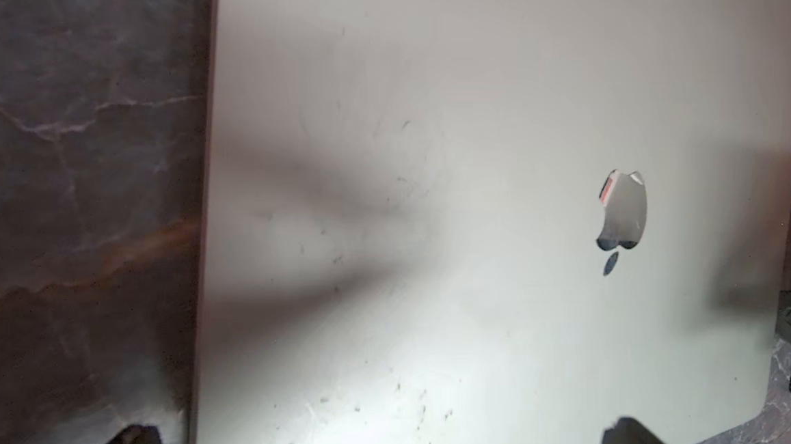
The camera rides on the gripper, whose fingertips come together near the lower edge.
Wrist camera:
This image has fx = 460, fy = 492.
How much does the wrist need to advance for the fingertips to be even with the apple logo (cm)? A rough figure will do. 9 cm
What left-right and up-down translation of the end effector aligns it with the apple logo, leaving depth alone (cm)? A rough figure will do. 9 cm right / 1 cm up
